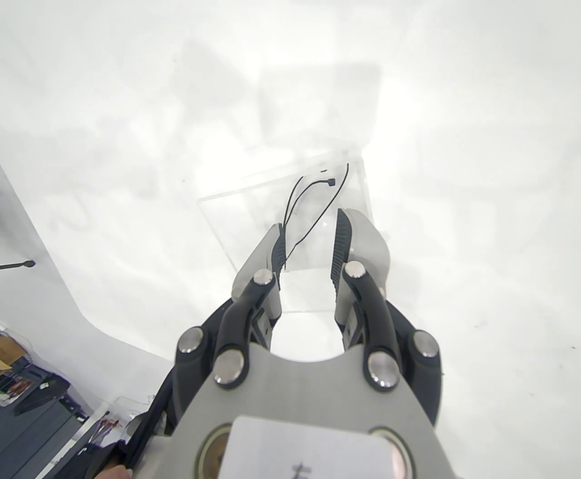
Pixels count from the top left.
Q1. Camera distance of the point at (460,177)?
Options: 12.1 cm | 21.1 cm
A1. 12.1 cm

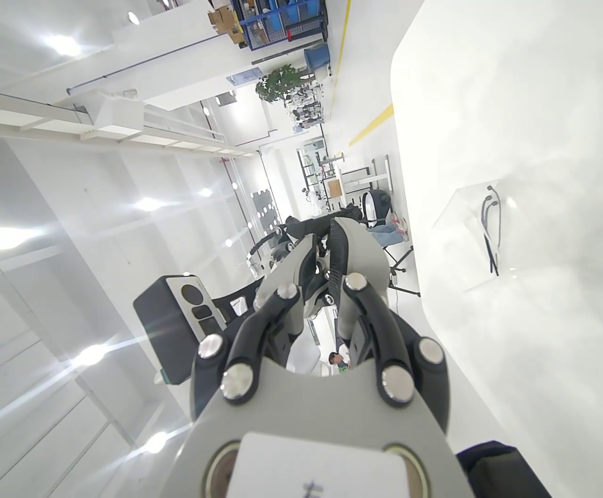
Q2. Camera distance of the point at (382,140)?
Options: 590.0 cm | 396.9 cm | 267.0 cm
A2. 267.0 cm

